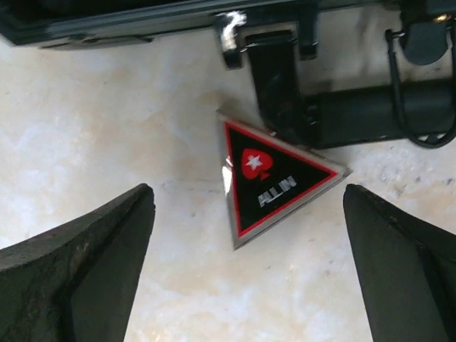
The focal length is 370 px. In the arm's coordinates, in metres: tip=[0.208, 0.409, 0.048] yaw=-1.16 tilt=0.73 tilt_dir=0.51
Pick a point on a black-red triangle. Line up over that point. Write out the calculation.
Black-red triangle: pixel (269, 193)
Spot straight below the gripper: (257, 174)
Error right in the picture ≈ 0.006 m
Error up in the picture ≈ -0.009 m
Picture right, in the arm's axes = (cos(yaw), sin(yaw)) = (cos(-1.16), sin(-1.16)) = (0.399, -0.917)
Picture up, in the arm's axes = (-sin(yaw), cos(yaw)) = (0.917, 0.399)
Move = error right × picture right + error up × picture up = 0.006 × (0.399, -0.917) + (-0.009) × (0.917, 0.399) = (-0.006, -0.009) m
Goal = tip + move = (0.208, 0.409) + (-0.006, -0.009) = (0.202, 0.400) m
Distance to move = √((-0.006)² + (-0.009)²) = 0.011 m
Lined up to begin with (within 0.02 m)? 0.011 < 0.02, so yes
